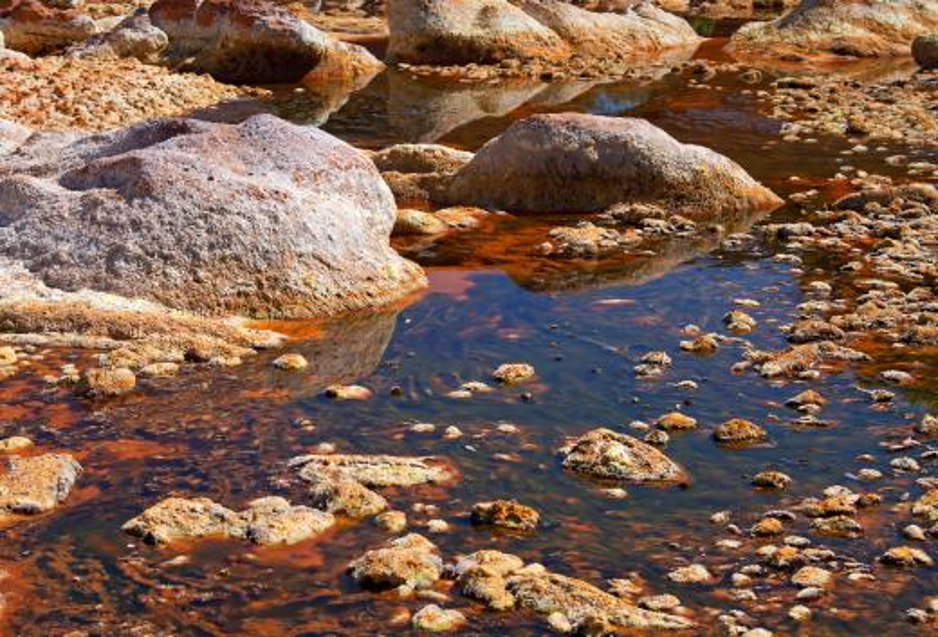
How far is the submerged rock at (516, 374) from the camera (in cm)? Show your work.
Endpoints: (491, 373), (535, 373)
Real size ≈ 29.8 cm
Apparent size = 535 - 491 = 44 px
Focal length ≈ 1380 px
Distance = focal length × real size / apparent size = 1380 × 29.8 / 44 = 934.6 cm
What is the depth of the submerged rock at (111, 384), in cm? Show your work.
Endpoints: (78, 383), (137, 383)
Real size ≈ 37.6 cm
Apparent size = 137 - 78 = 59 px
Distance = focal length × real size / apparent size = 1380 × 37.6 / 59 = 879.5 cm
